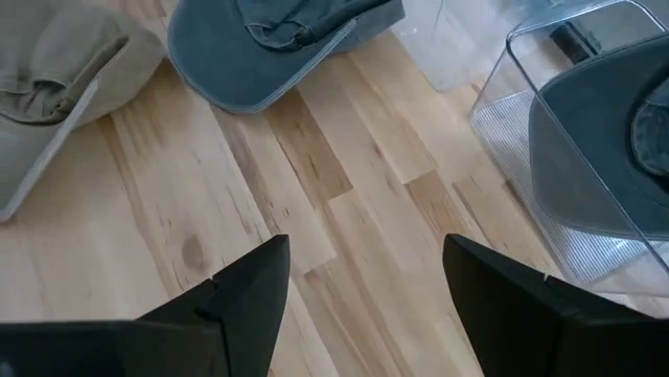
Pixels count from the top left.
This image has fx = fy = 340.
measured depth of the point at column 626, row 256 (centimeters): 31.3
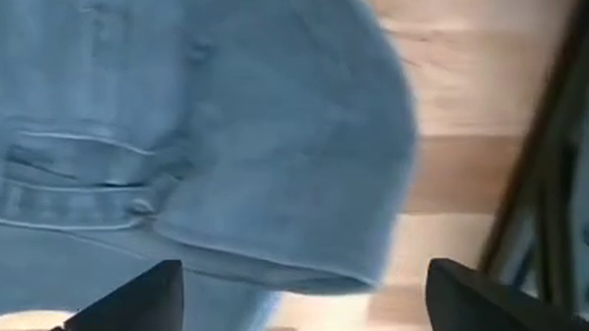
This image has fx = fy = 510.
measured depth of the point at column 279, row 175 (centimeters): 20.4
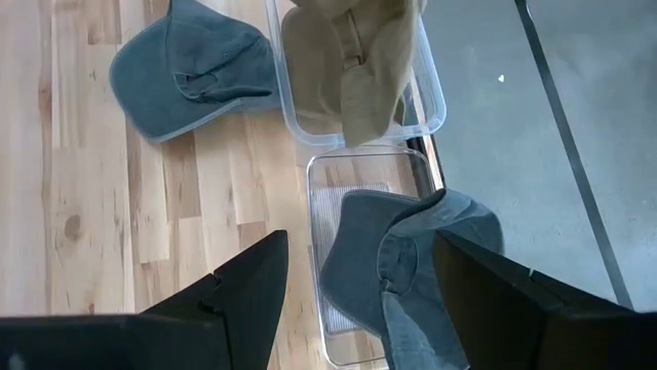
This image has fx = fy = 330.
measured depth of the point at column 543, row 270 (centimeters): 144.0
